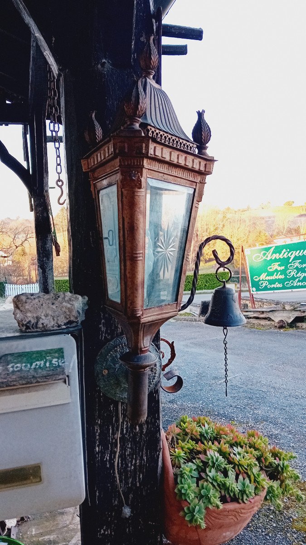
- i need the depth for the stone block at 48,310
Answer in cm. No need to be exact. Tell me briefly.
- Approximately 78 cm.
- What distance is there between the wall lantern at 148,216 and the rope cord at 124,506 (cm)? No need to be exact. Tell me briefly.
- Close to 65 cm.
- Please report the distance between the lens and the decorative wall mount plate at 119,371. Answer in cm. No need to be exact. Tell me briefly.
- It's 82 cm away.
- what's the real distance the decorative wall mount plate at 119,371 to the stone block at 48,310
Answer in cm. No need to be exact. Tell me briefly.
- That's roughly 19 cm.
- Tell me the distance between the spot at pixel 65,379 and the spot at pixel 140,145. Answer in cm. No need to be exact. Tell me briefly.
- They're about 42 cm apart.
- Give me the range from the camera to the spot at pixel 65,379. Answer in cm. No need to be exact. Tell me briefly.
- Looks like 69 cm.
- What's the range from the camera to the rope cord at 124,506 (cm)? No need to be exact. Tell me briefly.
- Depth: 86 cm.
